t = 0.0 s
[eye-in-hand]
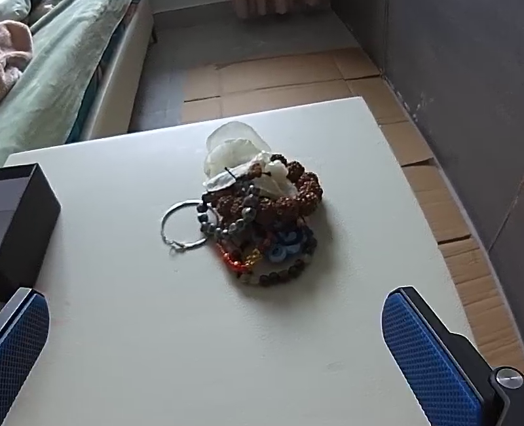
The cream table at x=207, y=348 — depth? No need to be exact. Estimated at 10 in.
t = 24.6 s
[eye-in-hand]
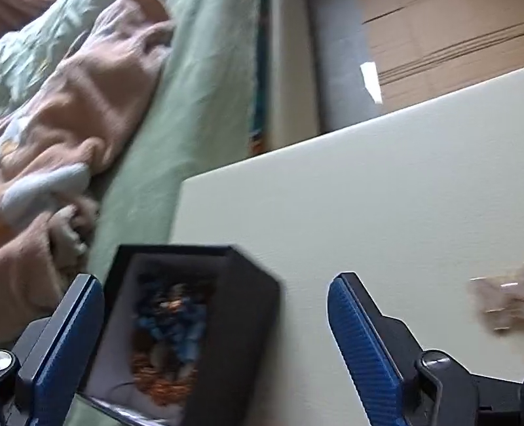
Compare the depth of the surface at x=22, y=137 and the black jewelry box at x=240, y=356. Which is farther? The surface at x=22, y=137 is deeper.
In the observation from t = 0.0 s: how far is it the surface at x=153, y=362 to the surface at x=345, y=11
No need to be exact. About 64 in apart.
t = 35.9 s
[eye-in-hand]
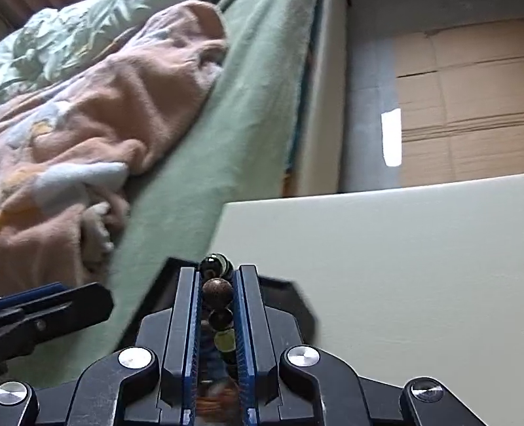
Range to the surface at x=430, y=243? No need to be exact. Roughly 11 in from the viewpoint.
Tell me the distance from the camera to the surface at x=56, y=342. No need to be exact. The camera is 14 in from the surface at x=56, y=342.
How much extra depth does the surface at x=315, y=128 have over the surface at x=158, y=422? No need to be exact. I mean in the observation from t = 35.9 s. That's about 25 in.
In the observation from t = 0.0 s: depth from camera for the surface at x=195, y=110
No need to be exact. Around 49 in.
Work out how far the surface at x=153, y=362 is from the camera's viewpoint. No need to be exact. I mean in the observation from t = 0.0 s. Close to 10 in.
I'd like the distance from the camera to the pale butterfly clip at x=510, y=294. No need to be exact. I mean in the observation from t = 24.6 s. About 7 in from the camera.
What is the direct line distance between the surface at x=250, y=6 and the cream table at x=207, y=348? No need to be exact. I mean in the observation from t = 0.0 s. Approximately 65 in.
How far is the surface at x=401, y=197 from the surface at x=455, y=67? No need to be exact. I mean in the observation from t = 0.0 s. My estimate is 25 in.
